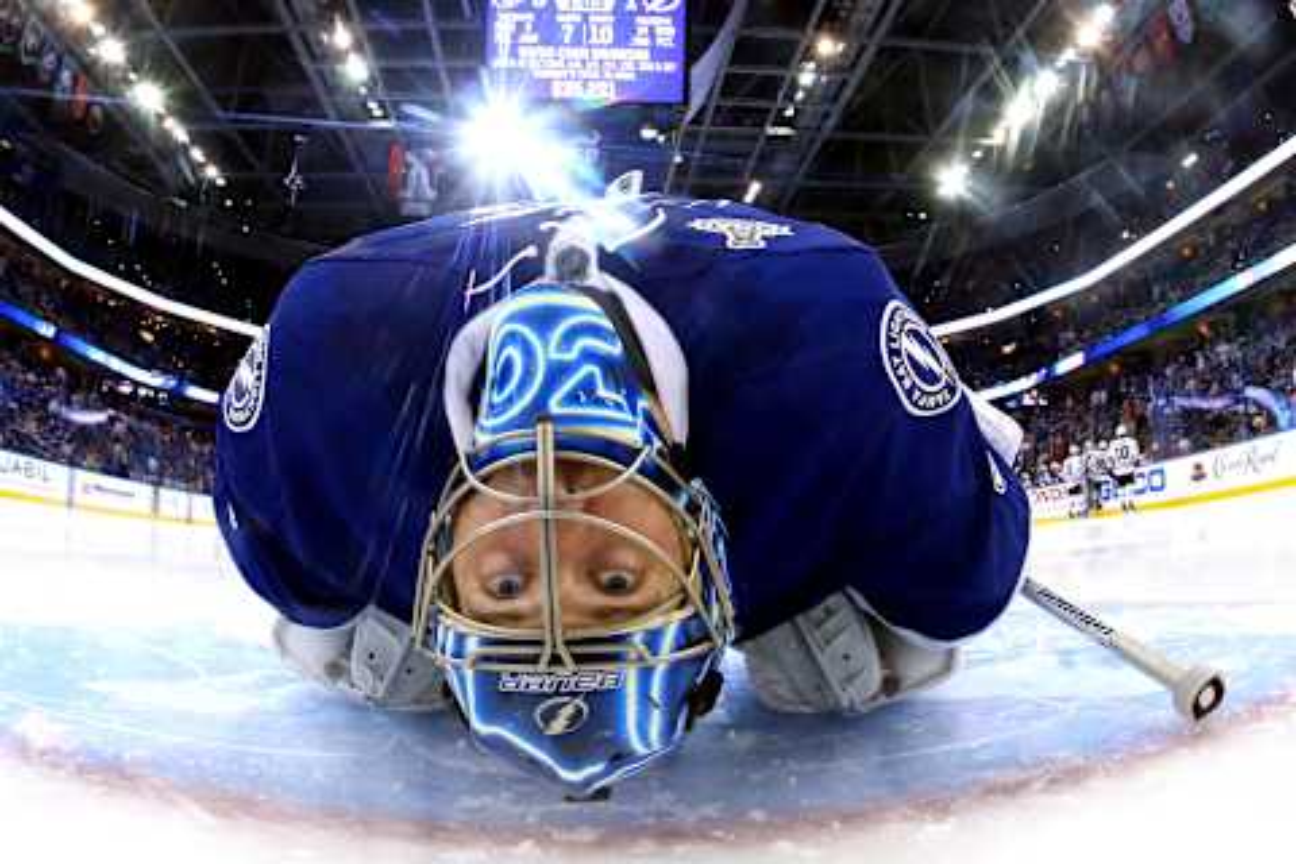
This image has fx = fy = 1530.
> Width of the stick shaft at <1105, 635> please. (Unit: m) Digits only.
0.02
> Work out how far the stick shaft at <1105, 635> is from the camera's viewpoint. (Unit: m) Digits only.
1.64
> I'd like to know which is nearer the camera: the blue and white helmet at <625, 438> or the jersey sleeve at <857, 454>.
blue and white helmet
